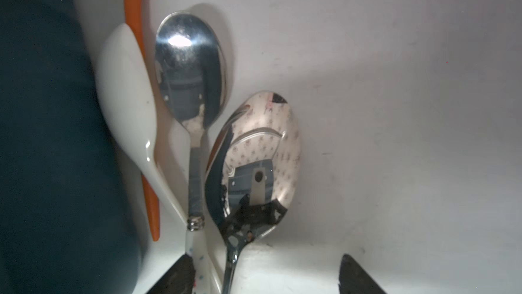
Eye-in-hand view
(1) What's the move from fingertips to the smaller steel spoon located at (190, 77), per gripper axis?
Solution: The fingertips need to go 32 millimeters left, 76 millimeters up and 32 millimeters forward.
(2) What's the move from fingertips to the dark teal-blue plastic tub located at (36, 160), per gripper axis?
Solution: The fingertips need to go 77 millimeters left, 55 millimeters up and 4 millimeters back.
(3) What's the move from fingertips to the large polished steel spoon located at (258, 148), per gripper axis?
Solution: The fingertips need to go 1 millimeter left, 49 millimeters up and 19 millimeters forward.
